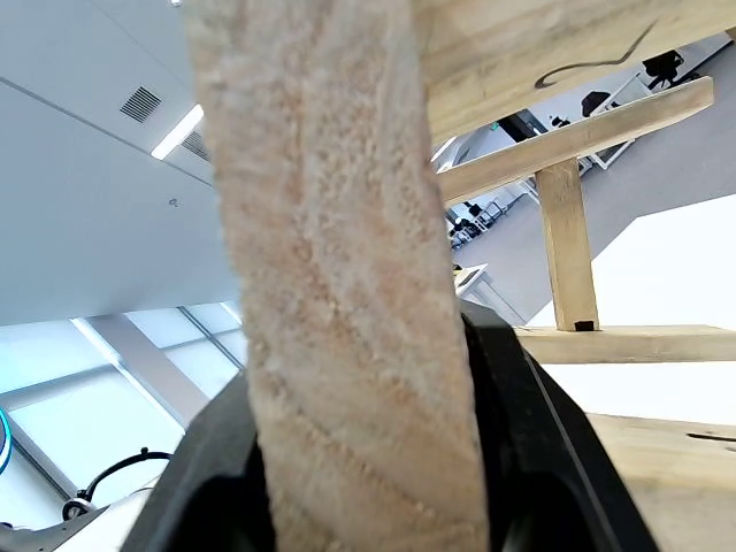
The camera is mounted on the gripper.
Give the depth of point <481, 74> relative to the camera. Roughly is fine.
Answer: Depth: 9 cm.
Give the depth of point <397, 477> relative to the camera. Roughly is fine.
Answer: Depth: 6 cm.
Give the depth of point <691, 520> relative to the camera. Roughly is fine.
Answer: Depth: 13 cm.
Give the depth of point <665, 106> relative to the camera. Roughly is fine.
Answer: Depth: 16 cm.
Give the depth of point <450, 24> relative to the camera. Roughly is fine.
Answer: Depth: 7 cm.
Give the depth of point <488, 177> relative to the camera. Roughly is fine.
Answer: Depth: 17 cm.
